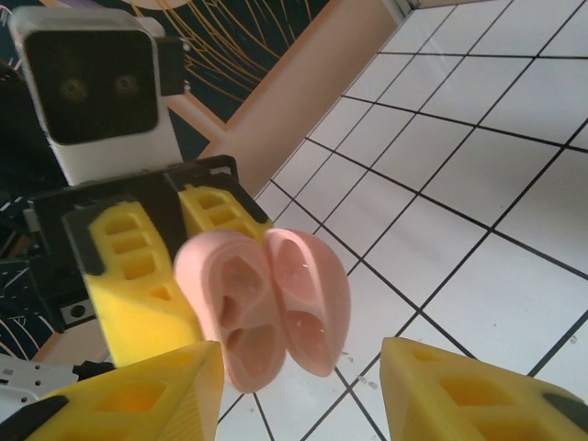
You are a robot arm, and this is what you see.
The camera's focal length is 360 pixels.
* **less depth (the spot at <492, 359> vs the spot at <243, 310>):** the spot at <243, 310>
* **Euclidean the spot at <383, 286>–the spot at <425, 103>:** 11 inches
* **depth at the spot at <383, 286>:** 15 inches
